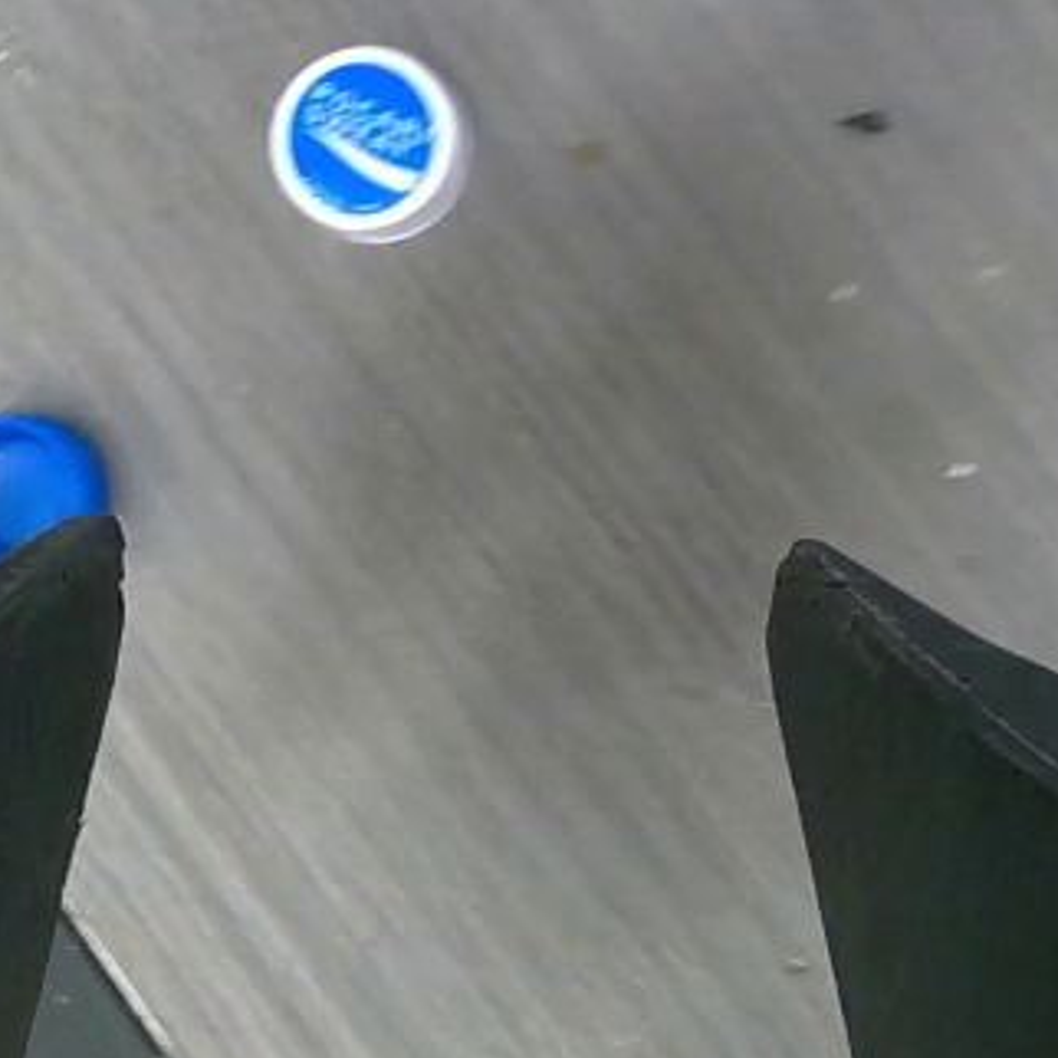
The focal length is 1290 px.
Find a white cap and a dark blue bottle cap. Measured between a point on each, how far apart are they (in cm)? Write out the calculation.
White cap: pixel (366, 133), depth ≈ 20.4 cm
Dark blue bottle cap: pixel (1, 478), depth ≈ 22.4 cm
Difference across the image ≈ 8.6 cm
Depth difference = 22.4 - 20.4 = 2.0 cm
Total distance = √(difference across the image² + depth difference²) = √(8.6² + 2.0²) = 8.8 cm
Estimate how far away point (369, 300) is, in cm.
22.0
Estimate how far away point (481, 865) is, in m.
0.221
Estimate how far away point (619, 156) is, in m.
0.214
